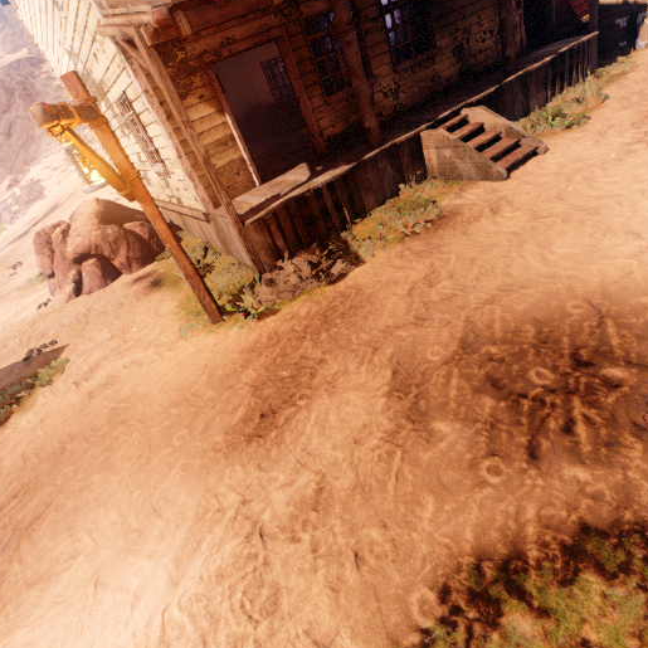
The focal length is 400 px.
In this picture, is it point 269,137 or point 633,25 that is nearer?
point 633,25

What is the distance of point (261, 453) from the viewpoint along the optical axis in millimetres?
3702

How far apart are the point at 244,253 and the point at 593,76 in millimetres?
9875

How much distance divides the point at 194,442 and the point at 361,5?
9.09 meters

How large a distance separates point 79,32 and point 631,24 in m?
13.9

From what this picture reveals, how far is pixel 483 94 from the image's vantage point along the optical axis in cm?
824

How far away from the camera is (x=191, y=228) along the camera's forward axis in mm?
10825

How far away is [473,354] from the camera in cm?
375

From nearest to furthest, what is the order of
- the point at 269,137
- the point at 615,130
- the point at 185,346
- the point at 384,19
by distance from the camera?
the point at 185,346 < the point at 615,130 < the point at 384,19 < the point at 269,137

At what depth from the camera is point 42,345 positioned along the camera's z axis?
26.9 feet

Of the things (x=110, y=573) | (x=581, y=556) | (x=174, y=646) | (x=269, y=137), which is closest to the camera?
(x=581, y=556)

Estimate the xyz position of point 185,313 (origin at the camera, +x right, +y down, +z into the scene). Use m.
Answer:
(-2.35, -0.16, 7.00)

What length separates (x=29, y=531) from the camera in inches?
156

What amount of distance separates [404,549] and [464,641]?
0.58 meters

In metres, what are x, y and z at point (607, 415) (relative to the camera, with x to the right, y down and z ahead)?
(2.03, 0.66, 2.78)

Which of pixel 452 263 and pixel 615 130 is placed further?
pixel 615 130

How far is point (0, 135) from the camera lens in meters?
34.3

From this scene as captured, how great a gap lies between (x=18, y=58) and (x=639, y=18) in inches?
1780

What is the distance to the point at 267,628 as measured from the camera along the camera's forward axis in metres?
2.46

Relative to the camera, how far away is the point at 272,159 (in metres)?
10.8

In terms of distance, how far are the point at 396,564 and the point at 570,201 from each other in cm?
524

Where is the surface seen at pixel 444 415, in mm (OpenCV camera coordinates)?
(1014, 769, 3299)

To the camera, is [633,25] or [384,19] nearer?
[384,19]
